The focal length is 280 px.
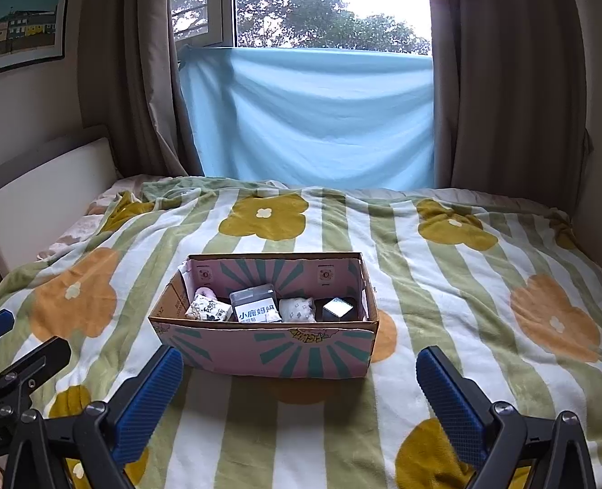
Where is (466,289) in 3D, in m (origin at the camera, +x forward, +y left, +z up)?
(0.491, -0.336, -0.085)

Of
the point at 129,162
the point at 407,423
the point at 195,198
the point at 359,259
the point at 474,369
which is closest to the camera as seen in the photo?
the point at 407,423

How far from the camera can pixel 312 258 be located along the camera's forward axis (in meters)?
0.472

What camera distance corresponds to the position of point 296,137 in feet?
3.783

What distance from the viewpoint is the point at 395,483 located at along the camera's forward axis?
221mm

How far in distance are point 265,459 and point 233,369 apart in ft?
0.470

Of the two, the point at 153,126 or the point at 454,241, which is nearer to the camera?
the point at 454,241

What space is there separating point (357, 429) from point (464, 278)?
1.339ft

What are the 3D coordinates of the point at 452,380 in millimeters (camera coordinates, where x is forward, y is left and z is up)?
(79, -54, -47)

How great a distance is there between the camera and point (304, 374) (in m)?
0.366

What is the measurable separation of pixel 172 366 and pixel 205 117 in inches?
50.53

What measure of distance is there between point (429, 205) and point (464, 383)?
82.0 cm

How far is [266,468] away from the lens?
26.0cm

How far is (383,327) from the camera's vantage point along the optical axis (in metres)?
0.437

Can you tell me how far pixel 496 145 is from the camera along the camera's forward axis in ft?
2.804

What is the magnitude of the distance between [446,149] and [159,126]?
1128 mm

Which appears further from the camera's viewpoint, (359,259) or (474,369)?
(359,259)

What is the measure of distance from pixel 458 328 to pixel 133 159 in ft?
4.502

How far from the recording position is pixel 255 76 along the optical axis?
3.385 feet

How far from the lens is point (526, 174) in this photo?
88.0cm

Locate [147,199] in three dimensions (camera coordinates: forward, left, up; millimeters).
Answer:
(898, 554, 174)

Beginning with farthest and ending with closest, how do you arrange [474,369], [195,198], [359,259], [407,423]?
[195,198]
[359,259]
[474,369]
[407,423]

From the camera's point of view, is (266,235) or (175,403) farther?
(266,235)
